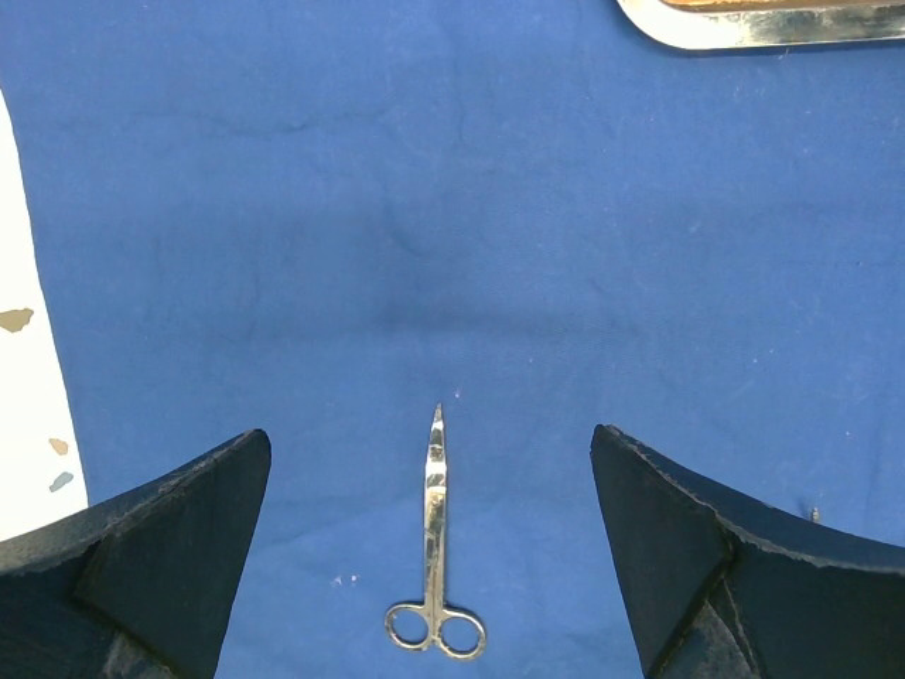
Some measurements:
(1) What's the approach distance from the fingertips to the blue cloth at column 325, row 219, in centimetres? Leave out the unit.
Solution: 12
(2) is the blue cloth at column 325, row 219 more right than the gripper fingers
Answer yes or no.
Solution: No
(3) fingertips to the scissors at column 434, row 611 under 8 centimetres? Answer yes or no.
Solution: No
